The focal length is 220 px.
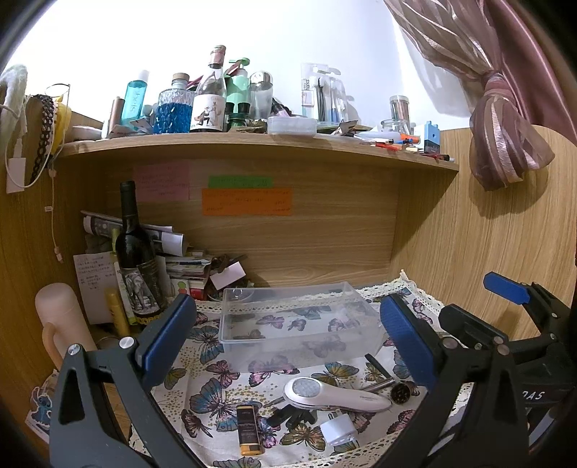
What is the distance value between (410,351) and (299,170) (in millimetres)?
477

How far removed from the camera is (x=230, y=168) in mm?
469

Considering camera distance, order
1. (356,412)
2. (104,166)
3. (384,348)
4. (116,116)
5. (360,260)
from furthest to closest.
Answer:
(360,260) > (104,166) > (384,348) > (116,116) > (356,412)

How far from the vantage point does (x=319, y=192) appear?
0.531m

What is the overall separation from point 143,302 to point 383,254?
620mm

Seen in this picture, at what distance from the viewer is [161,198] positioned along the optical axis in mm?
444

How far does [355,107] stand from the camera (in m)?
0.517

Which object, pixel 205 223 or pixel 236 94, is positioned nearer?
pixel 236 94

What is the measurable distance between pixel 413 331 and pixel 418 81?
71.3 centimetres

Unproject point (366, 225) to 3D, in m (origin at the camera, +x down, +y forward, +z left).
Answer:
(-0.021, 0.584, -0.216)

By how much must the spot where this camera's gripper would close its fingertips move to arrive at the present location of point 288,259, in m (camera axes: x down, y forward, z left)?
(0.033, 0.424, 0.000)

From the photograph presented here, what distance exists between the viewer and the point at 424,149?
15.87 inches

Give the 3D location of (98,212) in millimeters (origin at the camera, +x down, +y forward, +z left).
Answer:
(-50, 388, 457)

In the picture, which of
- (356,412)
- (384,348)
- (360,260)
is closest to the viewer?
(356,412)

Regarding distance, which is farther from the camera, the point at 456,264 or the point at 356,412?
the point at 456,264

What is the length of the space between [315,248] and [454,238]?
345 mm

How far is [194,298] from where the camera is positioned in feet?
1.335

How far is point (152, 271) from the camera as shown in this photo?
309mm

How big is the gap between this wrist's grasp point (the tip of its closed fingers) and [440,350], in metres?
0.092

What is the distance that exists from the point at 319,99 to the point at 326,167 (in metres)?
0.166

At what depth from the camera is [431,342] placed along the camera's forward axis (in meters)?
0.064

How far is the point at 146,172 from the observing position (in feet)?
1.377

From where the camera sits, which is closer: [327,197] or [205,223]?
[205,223]

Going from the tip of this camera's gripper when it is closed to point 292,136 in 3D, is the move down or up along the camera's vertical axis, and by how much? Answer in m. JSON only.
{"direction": "up", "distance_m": 0.162}

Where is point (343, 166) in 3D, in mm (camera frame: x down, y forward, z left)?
(-166, 527, -138)

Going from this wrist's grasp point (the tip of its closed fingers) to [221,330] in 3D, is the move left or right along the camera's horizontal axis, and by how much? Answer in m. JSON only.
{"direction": "left", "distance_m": 0.097}

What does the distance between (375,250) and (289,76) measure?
0.534 m
